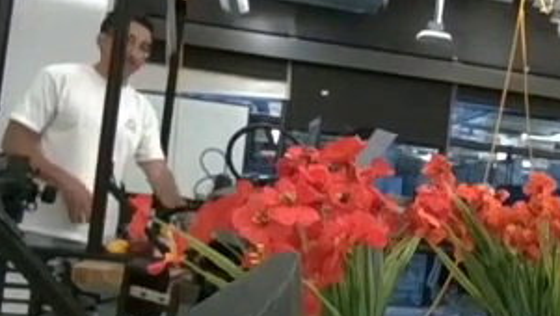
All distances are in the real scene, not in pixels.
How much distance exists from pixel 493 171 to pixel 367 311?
170.42 inches

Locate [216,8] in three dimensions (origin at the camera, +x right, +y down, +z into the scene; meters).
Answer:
(-0.431, -1.083, 4.561)

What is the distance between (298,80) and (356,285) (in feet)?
13.643

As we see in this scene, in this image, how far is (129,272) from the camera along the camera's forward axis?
66.3 cm

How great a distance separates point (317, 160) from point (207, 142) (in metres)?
3.737

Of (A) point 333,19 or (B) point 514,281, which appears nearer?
(B) point 514,281

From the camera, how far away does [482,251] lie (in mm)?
567

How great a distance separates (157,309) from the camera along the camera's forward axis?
641mm

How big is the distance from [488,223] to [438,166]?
3.03 inches

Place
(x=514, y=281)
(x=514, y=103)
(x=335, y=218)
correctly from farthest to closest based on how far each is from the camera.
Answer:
(x=514, y=103) > (x=514, y=281) > (x=335, y=218)

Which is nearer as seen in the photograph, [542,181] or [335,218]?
[335,218]

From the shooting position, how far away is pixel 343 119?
450.8 centimetres

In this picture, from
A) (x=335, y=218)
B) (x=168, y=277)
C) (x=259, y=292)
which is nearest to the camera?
(x=259, y=292)

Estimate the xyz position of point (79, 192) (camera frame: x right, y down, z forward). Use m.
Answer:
(-0.626, 0.113, 2.073)

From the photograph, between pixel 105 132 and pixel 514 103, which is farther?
pixel 514 103

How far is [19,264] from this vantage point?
2.455 ft

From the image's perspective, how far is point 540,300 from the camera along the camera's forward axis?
55.6cm

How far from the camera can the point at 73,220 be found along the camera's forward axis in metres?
2.089

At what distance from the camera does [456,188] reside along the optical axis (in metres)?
0.580

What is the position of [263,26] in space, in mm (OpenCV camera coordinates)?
(-100, -959, 4544)

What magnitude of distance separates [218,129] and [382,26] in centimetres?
146.4

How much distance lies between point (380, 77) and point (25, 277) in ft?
13.023

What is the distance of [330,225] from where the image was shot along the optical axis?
383 millimetres
